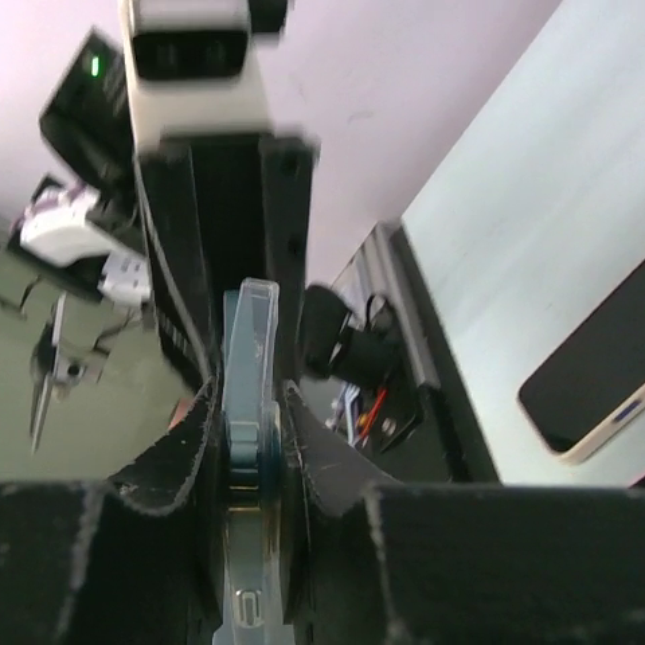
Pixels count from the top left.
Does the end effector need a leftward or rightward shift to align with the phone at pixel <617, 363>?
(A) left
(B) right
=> (B)
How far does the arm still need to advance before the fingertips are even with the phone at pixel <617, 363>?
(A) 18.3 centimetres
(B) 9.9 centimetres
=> (B)
